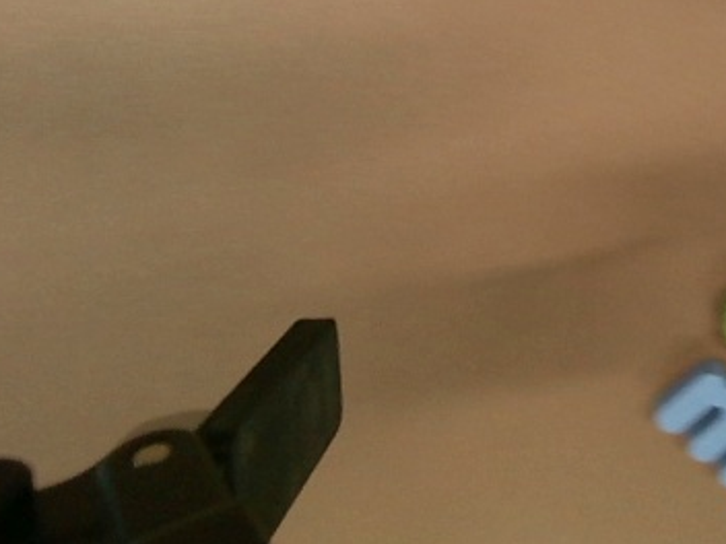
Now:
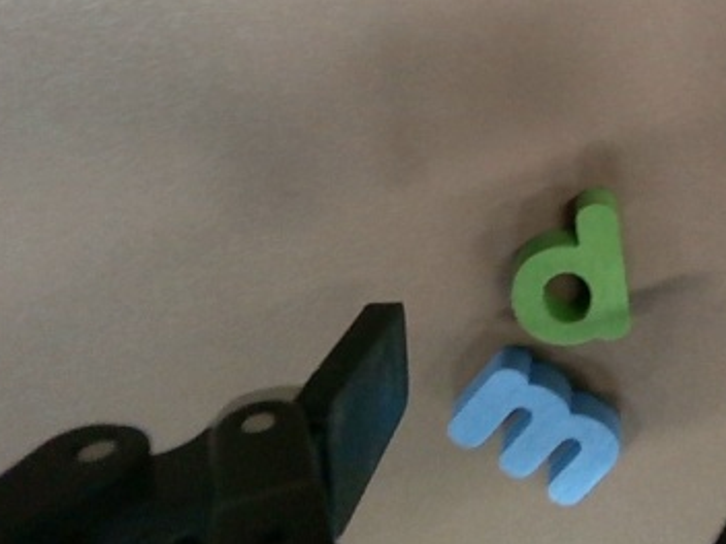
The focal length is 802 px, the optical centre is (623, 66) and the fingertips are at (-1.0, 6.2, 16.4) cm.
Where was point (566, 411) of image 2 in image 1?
out of view
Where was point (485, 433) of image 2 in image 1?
[684, 423]
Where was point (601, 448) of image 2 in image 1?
out of view
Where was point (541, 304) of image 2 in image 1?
out of view
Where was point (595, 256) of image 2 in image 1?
out of view
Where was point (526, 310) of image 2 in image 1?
out of view
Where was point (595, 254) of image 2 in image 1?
out of view
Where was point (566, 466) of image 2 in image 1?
out of view
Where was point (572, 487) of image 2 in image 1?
out of view
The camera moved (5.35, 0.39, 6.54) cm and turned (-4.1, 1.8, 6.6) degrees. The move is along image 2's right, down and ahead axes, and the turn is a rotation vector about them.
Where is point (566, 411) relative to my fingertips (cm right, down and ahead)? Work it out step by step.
In image 1: out of view, so can't triangulate
Estimated depth ≈ 17.5 cm
Right of the camera = (x - centre x) * depth / focal length = (566 - 623) * 17.5 / 802 = -1.2 cm
Down from the camera = (y - centre y) * depth / focal length = (411 - 66) * 17.5 / 802 = 7.5 cm
Offset = (right, down, depth) - fingertips = (-1.2, 7.5, 17.5) - (-1.0, 6.2, 16.4) = (-0.2, 1.3, 1.1) cm
Would the fingertips close on that exact spot? maybe
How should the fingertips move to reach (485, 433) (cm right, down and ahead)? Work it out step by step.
In image 1: (684, 423)
Lens distortion: small
With the camera's turn undone = (684, 423) rotated by (4.1, -1.8, -6.6) degrees = (694, 348)
Parallax in x = 694 - 485 = 209 px
Pixels from centre = 694 - 623 = 71 px
Depth = (focal length * move right - pixels from centre * move ahead) / parallax = (802 * 5.35 - 71 * 6.54) / 209 = (4290.7 - 464.34) / 209 = 3826.36 / 209 = 18.3 cm
Right of the camera = (x - centre x) * depth / focal length = (485 - 623) * 18.3 / 802 = -3.1 cm
Down from the camera = (y - centre y) * depth / focal length = (433 - 66) * 18.3 / 802 = 8.4 cm
Offset = (right, down, depth) - fingertips = (-3.1, 8.4, 18.3) - (-1.0, 6.2, 16.4) = (-2.1, 2.2, 1.9) cm
Would the fingertips close on that exact spot? no
